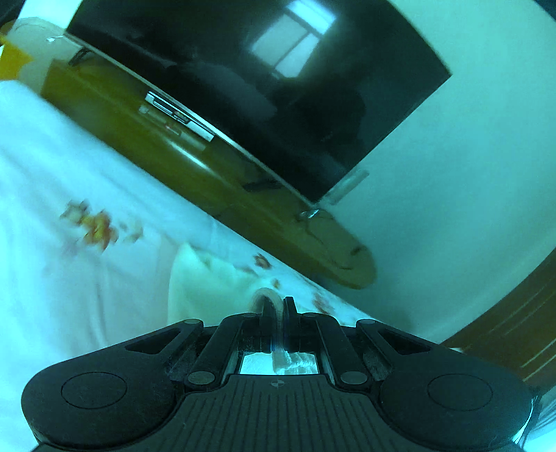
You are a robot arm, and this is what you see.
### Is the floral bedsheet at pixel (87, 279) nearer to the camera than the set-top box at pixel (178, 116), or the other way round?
floral bedsheet

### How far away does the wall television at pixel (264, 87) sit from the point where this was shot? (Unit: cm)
64.5

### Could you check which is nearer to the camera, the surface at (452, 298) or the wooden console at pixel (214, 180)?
wooden console at pixel (214, 180)

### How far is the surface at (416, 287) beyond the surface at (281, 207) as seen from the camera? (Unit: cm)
60.8

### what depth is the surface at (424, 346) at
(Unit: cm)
7.4

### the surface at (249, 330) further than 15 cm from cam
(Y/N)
N.

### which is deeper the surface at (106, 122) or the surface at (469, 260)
surface at (469, 260)

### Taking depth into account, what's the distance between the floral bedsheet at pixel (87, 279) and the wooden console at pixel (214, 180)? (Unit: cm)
52.4

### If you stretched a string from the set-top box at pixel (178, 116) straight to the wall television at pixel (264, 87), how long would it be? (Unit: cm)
27.4

